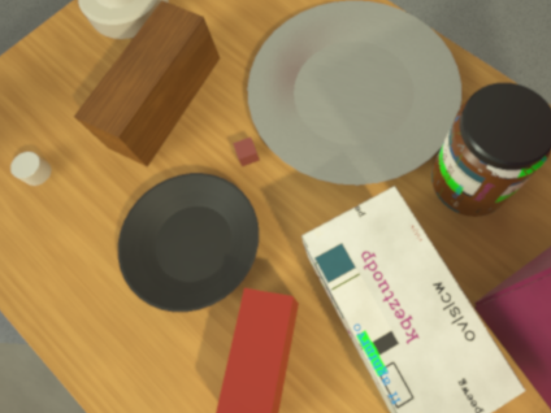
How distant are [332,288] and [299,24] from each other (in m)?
0.344

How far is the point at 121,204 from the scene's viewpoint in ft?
1.806

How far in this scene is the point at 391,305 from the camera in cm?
38.9

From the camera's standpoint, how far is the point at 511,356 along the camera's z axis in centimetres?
44.5

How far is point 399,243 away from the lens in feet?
1.322

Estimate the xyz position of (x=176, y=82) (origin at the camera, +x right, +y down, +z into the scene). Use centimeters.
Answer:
(-10.8, -13.7, 53.3)

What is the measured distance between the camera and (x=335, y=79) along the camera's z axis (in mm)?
560

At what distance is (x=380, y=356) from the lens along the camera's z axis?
14.91 inches

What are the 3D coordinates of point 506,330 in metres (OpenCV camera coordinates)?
(0.205, 0.111, 0.417)

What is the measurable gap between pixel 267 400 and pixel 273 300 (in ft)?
0.264

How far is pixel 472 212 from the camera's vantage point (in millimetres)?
474

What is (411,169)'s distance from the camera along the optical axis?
500 millimetres

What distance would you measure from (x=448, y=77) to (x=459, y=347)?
0.310 meters

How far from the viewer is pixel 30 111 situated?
60.4 cm

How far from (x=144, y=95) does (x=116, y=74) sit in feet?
0.139

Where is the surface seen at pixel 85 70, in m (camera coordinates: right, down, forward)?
(-0.234, -0.169, 0.613)
